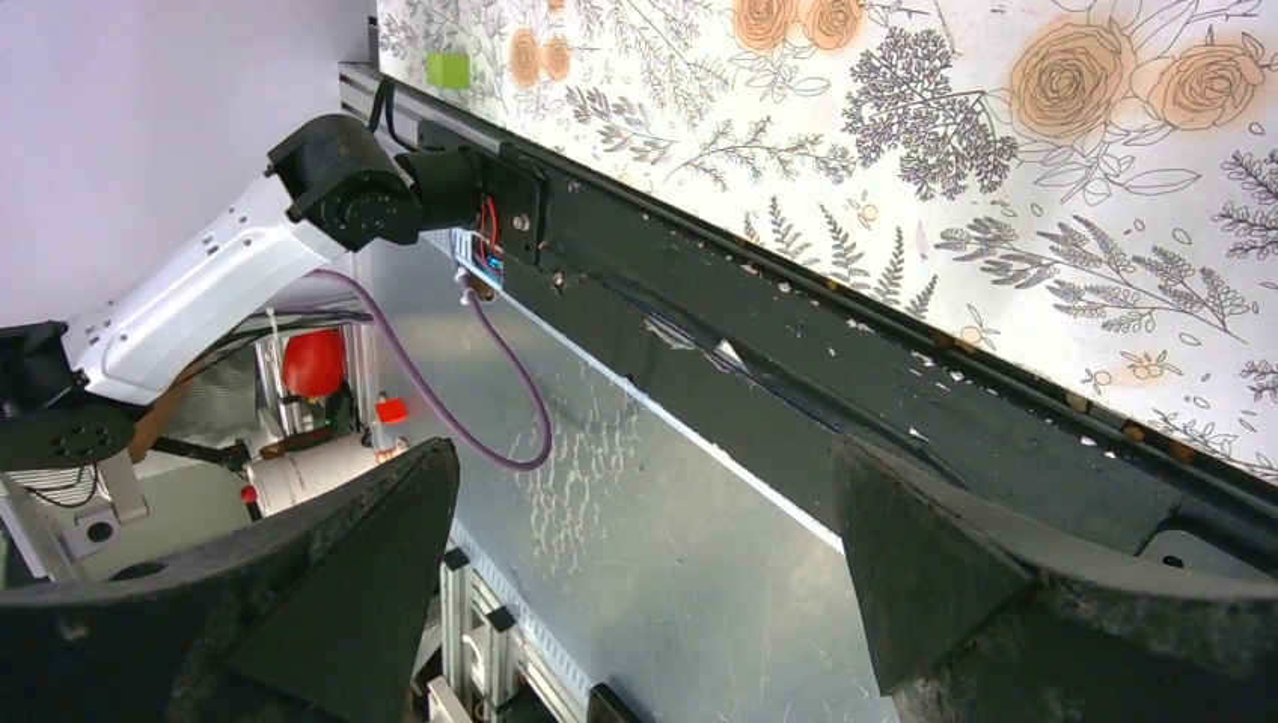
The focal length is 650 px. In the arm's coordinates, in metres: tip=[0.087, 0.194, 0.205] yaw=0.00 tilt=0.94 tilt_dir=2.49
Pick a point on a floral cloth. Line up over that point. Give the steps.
Floral cloth: pixel (999, 158)
Spot straight below the gripper: (994, 295)
Error right in the picture: about -0.008 m
Error up in the picture: about 0.055 m
Picture right, in the arm's axes = (cos(yaw), sin(yaw)) = (cos(0.00), sin(0.00)) = (1.000, 0.000)
Picture up, in the arm's axes = (-sin(yaw), cos(yaw)) = (0.000, 1.000)
Move = error right * picture right + error up * picture up = -0.008 * (1.000, 0.000) + 0.055 * (0.000, 1.000) = (-0.008, 0.055) m
New position = tip + move = (0.087, 0.194) + (-0.008, 0.055) = (0.079, 0.249) m
Length of the move = sqrt((-0.008)^2 + 0.055^2) = 0.056 m
Lined up to begin with (within 0.02 m)? 0.056 >= 0.02, so no
